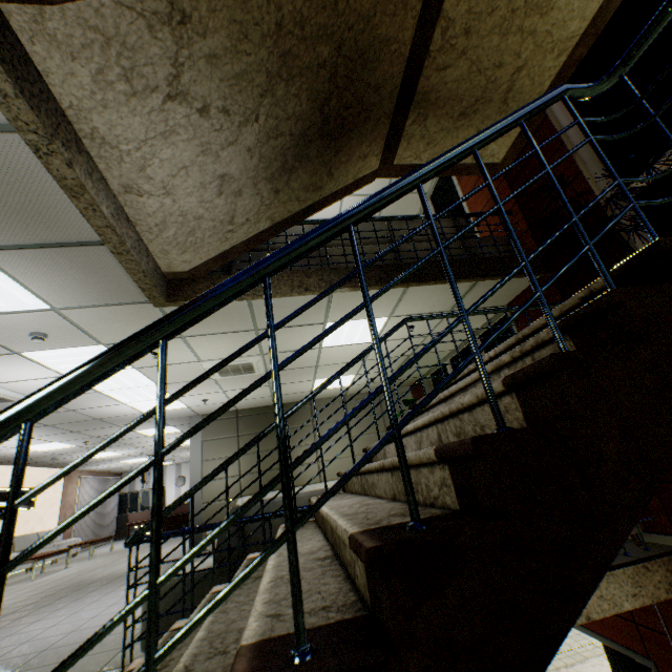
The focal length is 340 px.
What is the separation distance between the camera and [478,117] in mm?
4266

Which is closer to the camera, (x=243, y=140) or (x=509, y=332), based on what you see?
(x=243, y=140)

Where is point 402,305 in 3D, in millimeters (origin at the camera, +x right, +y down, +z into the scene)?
(962, -447, 4848)

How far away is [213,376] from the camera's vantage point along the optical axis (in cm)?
622

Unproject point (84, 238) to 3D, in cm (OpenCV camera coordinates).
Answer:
(-206, -79, 275)

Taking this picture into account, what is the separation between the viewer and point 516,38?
11.5 ft

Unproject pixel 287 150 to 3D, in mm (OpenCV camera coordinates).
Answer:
(-484, -1838, 3332)

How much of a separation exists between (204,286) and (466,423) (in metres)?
3.25

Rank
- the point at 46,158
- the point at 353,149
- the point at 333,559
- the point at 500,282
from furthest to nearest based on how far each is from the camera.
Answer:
the point at 353,149, the point at 46,158, the point at 333,559, the point at 500,282

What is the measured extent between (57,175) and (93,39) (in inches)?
31.7

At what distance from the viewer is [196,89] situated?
2.36 metres

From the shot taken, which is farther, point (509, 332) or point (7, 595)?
point (7, 595)

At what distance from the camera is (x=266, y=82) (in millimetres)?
2652

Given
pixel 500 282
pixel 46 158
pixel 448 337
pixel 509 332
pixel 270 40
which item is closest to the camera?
pixel 500 282

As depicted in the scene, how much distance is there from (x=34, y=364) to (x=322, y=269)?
4286mm

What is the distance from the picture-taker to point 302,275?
398cm

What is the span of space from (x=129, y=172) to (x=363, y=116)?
250 cm

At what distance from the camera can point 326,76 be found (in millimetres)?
2977

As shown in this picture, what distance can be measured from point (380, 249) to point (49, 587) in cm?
986

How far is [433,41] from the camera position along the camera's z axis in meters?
3.41

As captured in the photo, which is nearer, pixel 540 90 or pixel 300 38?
pixel 300 38

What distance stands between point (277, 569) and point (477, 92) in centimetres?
502

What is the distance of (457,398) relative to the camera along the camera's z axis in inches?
80.2
